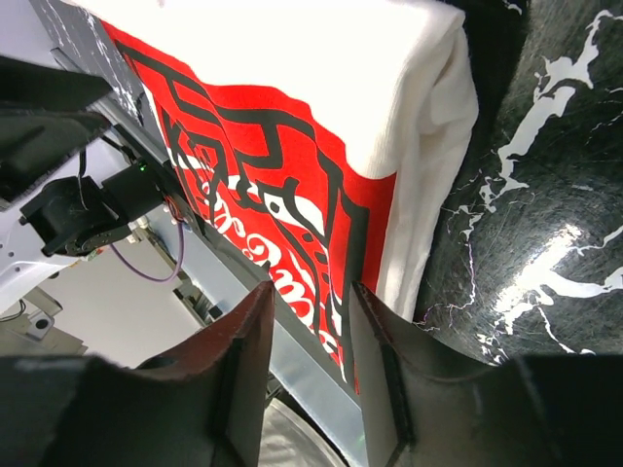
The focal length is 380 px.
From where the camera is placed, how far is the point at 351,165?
118 millimetres

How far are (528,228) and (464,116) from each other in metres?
0.045

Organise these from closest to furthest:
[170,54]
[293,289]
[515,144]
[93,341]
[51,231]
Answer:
1. [515,144]
2. [170,54]
3. [293,289]
4. [51,231]
5. [93,341]

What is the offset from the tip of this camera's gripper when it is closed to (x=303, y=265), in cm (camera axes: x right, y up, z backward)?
(-0.6, 0.2, -9.3)

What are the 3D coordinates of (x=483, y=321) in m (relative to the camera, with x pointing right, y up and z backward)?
(0.078, -0.039, -0.175)

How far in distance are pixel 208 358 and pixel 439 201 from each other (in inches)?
4.08

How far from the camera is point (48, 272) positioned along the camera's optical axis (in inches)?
17.83

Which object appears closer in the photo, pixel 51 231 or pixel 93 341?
pixel 51 231

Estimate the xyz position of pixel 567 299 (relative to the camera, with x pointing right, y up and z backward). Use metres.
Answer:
(0.088, -0.022, -0.132)

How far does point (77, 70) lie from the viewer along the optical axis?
0.536m

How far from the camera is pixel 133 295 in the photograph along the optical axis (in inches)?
89.17

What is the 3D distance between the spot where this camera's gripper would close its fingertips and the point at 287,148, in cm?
6.8

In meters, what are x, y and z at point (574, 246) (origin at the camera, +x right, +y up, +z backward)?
(0.081, -0.003, -0.118)

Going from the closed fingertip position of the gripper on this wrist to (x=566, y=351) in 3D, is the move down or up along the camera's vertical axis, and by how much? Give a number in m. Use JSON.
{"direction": "down", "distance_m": 0.025}

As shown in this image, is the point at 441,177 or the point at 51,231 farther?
the point at 51,231

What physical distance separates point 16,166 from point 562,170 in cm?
29.1

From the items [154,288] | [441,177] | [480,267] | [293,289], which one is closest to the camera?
[441,177]

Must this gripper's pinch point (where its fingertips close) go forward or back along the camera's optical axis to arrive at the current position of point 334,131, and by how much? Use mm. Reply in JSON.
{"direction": "back", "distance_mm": 21}

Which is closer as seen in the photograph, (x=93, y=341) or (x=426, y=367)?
(x=426, y=367)

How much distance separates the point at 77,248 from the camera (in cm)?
44.6

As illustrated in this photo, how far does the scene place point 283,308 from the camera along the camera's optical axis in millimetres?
426

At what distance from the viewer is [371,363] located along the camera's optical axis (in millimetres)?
89

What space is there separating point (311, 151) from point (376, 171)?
5.8 centimetres

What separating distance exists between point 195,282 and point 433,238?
854mm

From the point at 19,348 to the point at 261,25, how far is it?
98.0cm

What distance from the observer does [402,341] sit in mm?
87

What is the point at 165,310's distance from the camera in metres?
2.293
